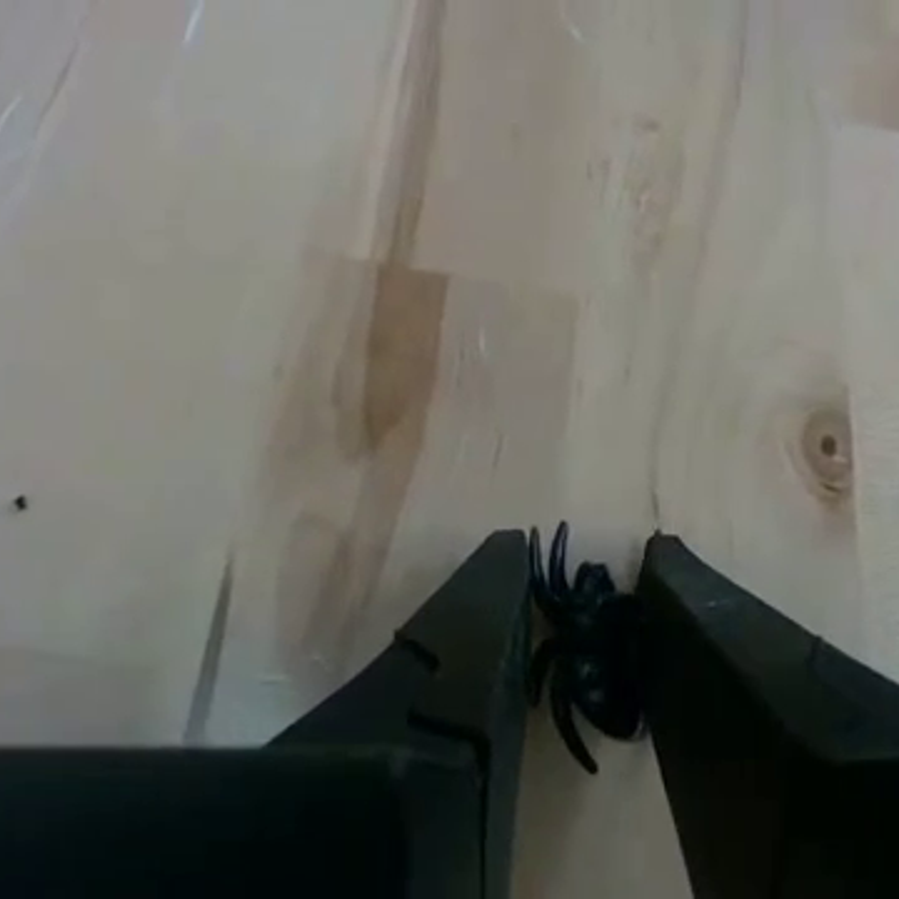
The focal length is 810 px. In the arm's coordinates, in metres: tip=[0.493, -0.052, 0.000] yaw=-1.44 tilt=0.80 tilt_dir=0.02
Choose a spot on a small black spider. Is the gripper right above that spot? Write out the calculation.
Small black spider: at (583, 673)
Spot straight below the gripper: (592, 581)
Gap right in the picture ≈ -0.003 m
Gap up in the picture ≈ -0.013 m
Picture right, in the arm's axes = (cos(yaw), sin(yaw)) = (cos(-1.44), sin(-1.44)) = (0.130, -0.991)
Picture up, in the arm's axes = (-sin(yaw), cos(yaw)) = (0.991, 0.130)
Move = gap right · picture right + gap up · picture up = -0.003 · (0.130, -0.991) + (-0.013) · (0.991, 0.130) = (-0.013, 0.001) m
Goal = tip + move = (0.493, -0.052) + (-0.013, 0.001) = (0.480, -0.051) m
Distance to move = √((-0.013)² + 0.001²) = 0.013 m
Lined up (within 0.02 m)? 0.013 < 0.02, so yes
